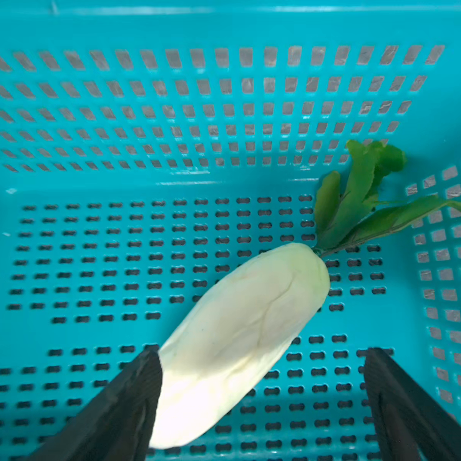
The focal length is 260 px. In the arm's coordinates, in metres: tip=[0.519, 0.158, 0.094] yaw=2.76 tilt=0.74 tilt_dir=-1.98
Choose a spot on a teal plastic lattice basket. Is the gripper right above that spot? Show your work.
Teal plastic lattice basket: at (260, 23)
Spot straight below the gripper: (258, 349)
Gap right in the picture ≈ -0.001 m
Gap up in the picture ≈ 0.120 m
Picture right, in the arm's axes = (cos(yaw), sin(yaw)) = (cos(2.76), sin(2.76)) = (-0.928, 0.372)
Picture up, in the arm's axes = (-sin(yaw), cos(yaw)) = (-0.372, -0.928)
Move = gap right · picture right + gap up · picture up = -0.001 · (-0.928, 0.372) + 0.120 · (-0.372, -0.928) = (-0.044, -0.112) m
New position = tip + move = (0.519, 0.158) + (-0.044, -0.112) = (0.475, 0.046) m
Length of the move = √((-0.044)² + (-0.112)²) = 0.120 m
Lined up (within 0.02 m)? 0.120 ≥ 0.02, so no
